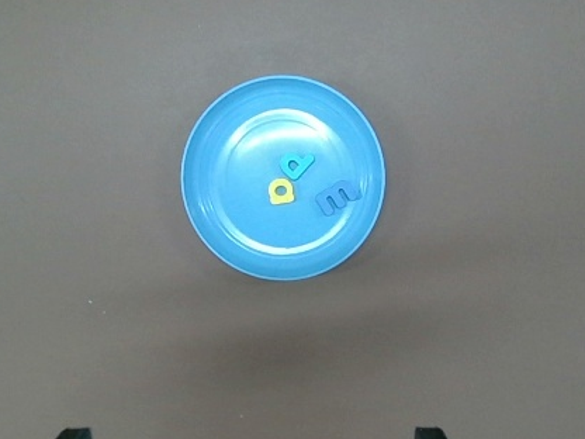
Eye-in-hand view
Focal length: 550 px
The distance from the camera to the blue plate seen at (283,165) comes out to 0.539 m.
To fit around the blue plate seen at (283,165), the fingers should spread 0.197 m.
